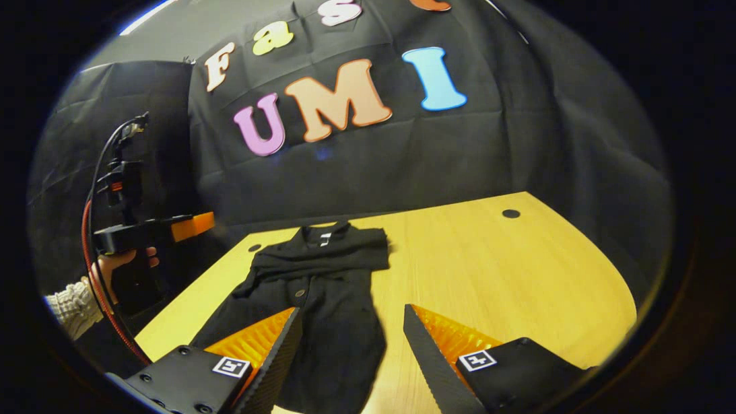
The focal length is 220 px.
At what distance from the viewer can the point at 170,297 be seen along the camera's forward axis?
0.698 metres

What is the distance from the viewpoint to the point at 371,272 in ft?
1.385

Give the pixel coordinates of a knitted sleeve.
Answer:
(69, 307)

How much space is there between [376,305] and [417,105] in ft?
2.286

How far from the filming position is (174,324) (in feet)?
0.960

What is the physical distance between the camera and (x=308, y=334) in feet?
0.897

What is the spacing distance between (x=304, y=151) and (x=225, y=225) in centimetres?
70.4

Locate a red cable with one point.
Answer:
[103,304]

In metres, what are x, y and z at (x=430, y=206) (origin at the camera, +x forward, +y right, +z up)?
(0.787, 0.228, 0.007)

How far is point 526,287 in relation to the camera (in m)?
0.265

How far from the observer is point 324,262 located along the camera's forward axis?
0.460 metres

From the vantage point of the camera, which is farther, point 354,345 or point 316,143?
point 316,143

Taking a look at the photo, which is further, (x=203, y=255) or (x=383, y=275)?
(x=203, y=255)

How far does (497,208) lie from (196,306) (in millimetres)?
872

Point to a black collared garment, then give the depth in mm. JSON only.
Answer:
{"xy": [322, 291], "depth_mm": 375}

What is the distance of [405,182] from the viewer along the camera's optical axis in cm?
78.7

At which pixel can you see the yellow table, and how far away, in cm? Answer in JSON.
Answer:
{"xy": [490, 284], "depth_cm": 30.5}

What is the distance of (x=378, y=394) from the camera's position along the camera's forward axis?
163 mm

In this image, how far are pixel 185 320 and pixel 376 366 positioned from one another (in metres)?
0.458

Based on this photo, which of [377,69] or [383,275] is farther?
[377,69]

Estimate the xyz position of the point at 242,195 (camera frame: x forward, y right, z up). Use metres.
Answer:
(0.996, -0.626, 0.082)
